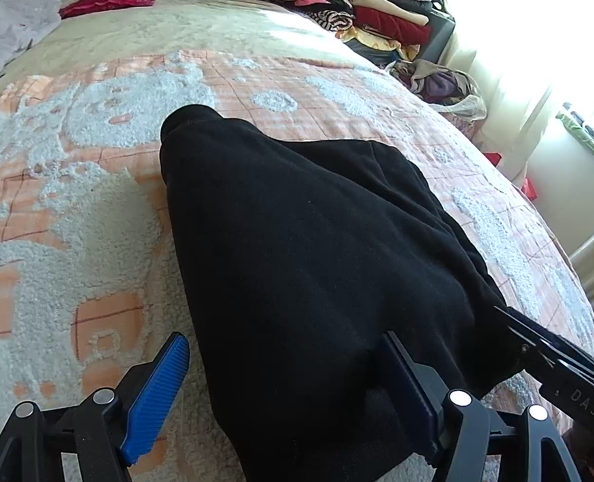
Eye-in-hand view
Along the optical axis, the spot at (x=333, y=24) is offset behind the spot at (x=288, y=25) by forty centimetres.
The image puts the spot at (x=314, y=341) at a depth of eleven centimetres.
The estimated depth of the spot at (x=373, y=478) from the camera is nine centimetres.
